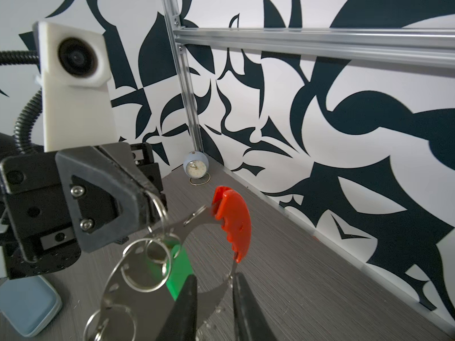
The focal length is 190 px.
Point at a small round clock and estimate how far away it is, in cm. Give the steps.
Pixel: (195, 164)
Opposite edges: (184, 170), (208, 166)
Apparent size = √((208 − 184)² + (170 − 166)²) = 24 px
Real size ≈ 8.4 cm
Depth = focal length × real size ÷ apparent size = 190 × 8.4 ÷ 24 = 66.5 cm
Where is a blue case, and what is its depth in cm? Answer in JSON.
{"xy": [26, 299], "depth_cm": 44.4}
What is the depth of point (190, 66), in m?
0.640
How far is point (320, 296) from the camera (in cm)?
40.5
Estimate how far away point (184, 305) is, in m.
0.072
